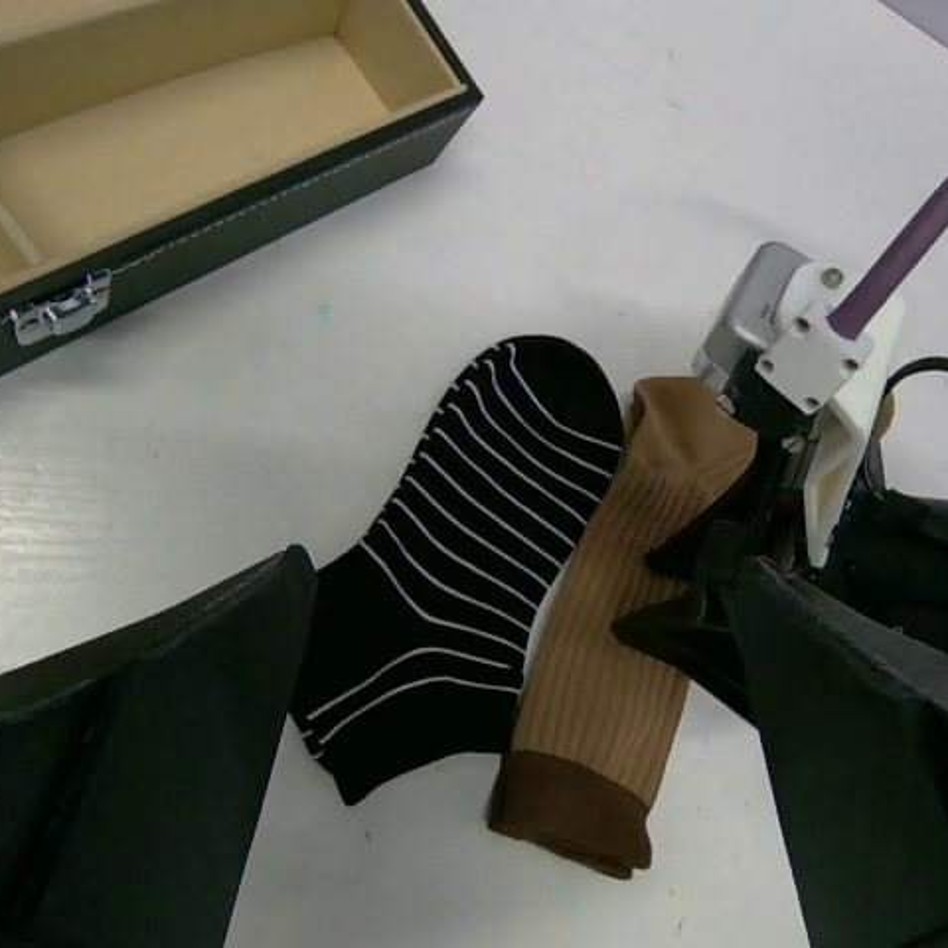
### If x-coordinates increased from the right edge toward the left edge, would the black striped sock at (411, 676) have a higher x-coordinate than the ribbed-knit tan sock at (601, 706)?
Yes

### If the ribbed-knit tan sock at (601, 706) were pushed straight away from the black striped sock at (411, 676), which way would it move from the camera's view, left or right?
Right

